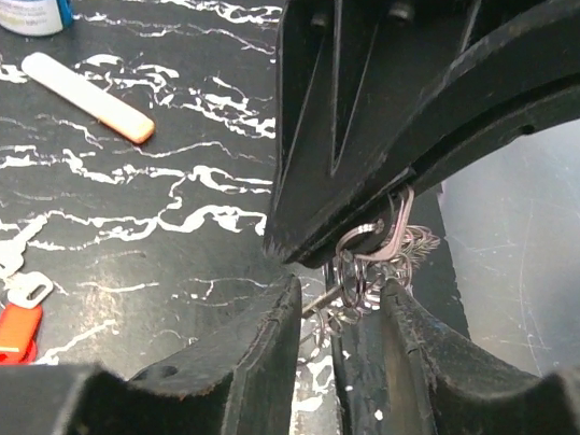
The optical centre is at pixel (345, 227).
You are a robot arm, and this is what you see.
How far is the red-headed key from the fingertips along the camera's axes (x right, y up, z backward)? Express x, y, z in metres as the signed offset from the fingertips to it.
(-0.207, -0.058, -0.137)

